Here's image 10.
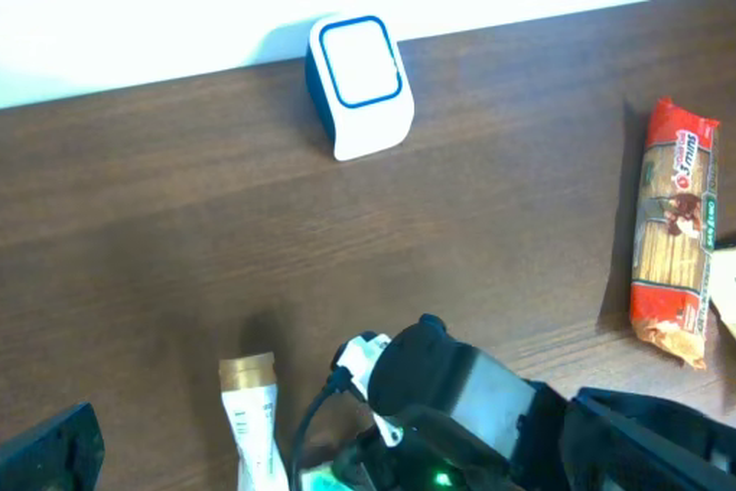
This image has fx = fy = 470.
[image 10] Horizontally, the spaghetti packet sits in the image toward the right.
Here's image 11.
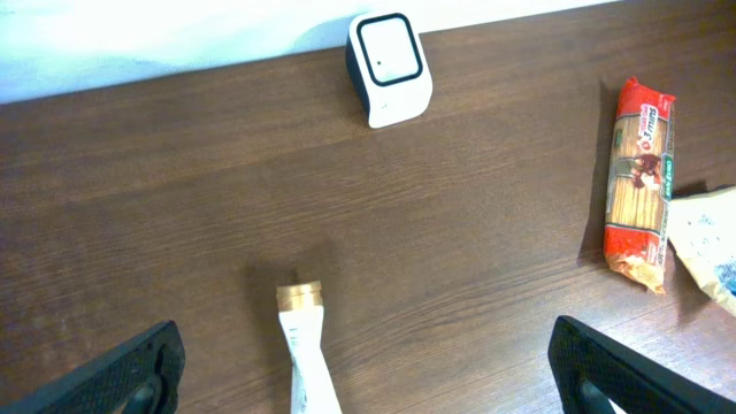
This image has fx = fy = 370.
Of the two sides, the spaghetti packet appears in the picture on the right.
